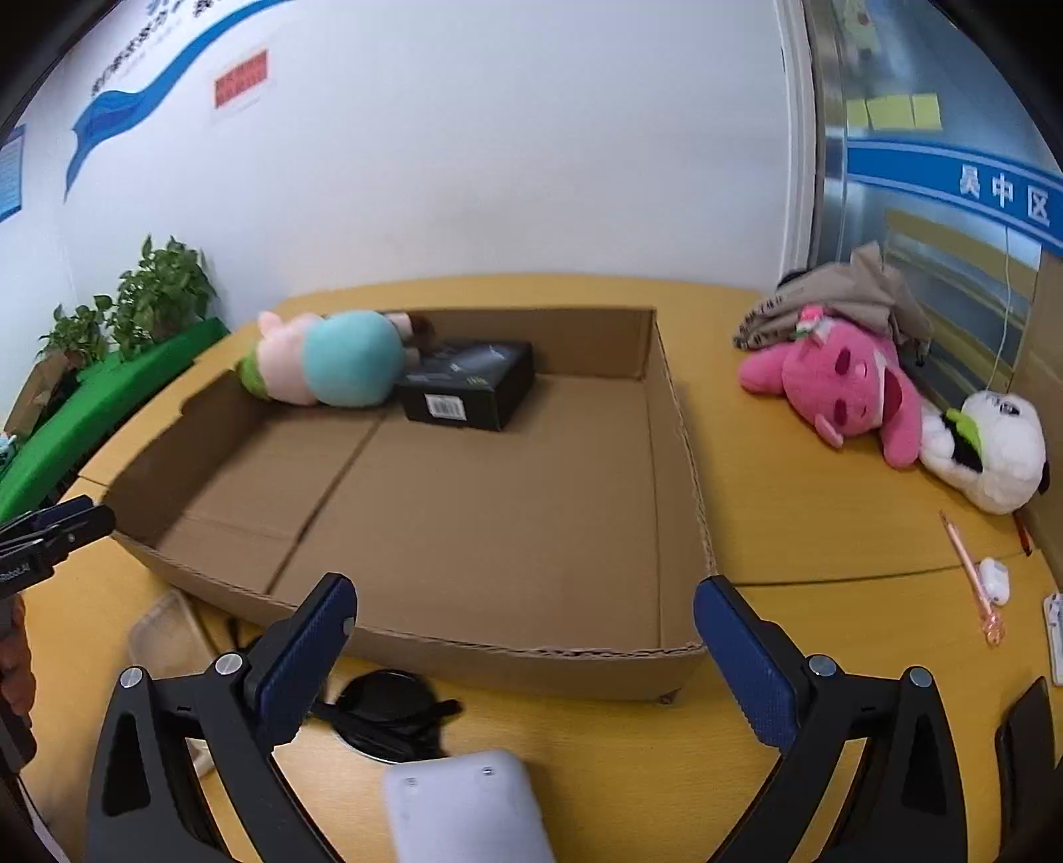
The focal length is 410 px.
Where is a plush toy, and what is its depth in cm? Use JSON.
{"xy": [349, 358], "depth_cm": 35.0}
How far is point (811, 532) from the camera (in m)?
0.244
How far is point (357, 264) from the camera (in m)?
0.879
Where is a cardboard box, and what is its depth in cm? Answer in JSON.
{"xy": [544, 555], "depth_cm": 24.9}
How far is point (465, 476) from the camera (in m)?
0.310
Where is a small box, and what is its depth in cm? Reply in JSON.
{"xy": [474, 385], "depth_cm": 33.3}
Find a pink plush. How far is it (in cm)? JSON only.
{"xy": [839, 376], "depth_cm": 28.2}
